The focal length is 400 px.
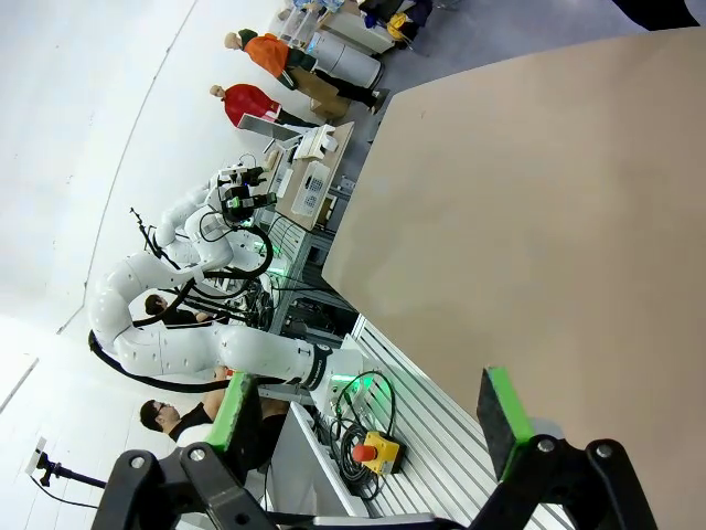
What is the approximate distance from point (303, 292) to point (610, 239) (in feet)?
6.11

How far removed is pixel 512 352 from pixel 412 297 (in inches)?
10.84

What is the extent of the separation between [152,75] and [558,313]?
3770mm

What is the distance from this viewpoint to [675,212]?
0.33m

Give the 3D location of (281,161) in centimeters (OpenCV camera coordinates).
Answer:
(-48.3, -72.2, 255.2)

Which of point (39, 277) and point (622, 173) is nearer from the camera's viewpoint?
point (622, 173)

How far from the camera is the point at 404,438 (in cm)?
83.3

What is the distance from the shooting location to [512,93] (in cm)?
63.3

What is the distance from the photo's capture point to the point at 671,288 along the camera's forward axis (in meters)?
0.31

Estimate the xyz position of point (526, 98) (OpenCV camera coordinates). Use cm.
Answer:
(29.4, -29.4, 59.6)

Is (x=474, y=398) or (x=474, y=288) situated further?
(x=474, y=288)

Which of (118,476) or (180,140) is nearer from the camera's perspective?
(118,476)

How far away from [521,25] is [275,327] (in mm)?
2378

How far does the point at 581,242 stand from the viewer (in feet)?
1.43

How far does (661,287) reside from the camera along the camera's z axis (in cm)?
32.4

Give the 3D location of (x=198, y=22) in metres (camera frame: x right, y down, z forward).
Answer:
(-1.450, -2.294, 2.996)

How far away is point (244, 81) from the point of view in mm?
3316

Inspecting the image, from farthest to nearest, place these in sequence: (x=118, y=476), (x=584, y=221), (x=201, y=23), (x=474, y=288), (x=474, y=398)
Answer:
1. (x=201, y=23)
2. (x=474, y=288)
3. (x=474, y=398)
4. (x=584, y=221)
5. (x=118, y=476)

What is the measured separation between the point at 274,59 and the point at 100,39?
5.668 feet

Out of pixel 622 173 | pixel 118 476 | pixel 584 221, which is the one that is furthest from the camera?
pixel 584 221

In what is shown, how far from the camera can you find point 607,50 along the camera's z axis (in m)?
0.45

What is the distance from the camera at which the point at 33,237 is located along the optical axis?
9.658ft

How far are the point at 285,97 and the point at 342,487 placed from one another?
3451mm
